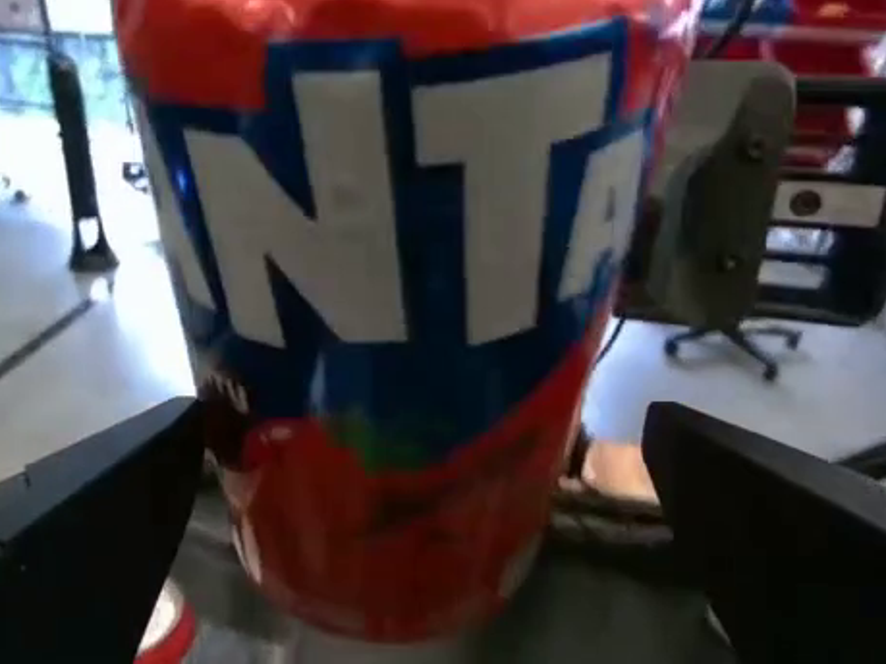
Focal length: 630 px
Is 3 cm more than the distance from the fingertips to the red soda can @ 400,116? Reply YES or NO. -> NO.
